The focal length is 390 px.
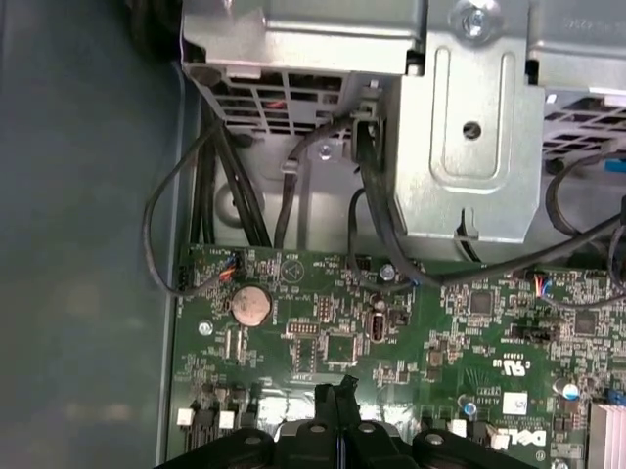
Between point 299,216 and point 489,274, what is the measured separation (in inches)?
4.16

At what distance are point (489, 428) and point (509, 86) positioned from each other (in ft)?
0.538

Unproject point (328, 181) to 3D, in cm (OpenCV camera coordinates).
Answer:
(0.9, -3.3, 22.1)

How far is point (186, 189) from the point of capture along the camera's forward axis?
0.702ft

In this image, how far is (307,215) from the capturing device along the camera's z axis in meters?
0.222

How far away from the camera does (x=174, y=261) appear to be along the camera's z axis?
0.200 metres

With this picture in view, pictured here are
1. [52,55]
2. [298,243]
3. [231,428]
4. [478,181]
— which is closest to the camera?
[52,55]

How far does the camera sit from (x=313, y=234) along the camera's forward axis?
221 millimetres

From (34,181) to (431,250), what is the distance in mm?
187

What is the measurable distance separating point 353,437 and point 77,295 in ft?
0.303

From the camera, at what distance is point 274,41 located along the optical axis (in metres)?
0.128

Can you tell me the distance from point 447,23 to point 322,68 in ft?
0.143

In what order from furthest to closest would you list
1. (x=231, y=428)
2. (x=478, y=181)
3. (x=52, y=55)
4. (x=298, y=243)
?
(x=298, y=243)
(x=231, y=428)
(x=478, y=181)
(x=52, y=55)

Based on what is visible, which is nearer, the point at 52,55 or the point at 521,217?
the point at 52,55

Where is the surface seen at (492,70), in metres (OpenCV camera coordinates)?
(0.059, -0.055, 0.126)

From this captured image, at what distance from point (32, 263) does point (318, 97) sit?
0.369 feet

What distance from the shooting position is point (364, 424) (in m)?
0.115

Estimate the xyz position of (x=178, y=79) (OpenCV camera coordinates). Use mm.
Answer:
(-66, -80, 192)

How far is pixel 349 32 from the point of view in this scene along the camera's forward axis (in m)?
0.127

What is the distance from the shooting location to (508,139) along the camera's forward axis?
125mm

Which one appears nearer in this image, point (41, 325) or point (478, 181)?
point (41, 325)

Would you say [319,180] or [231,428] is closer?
[231,428]

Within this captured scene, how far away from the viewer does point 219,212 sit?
0.730 feet
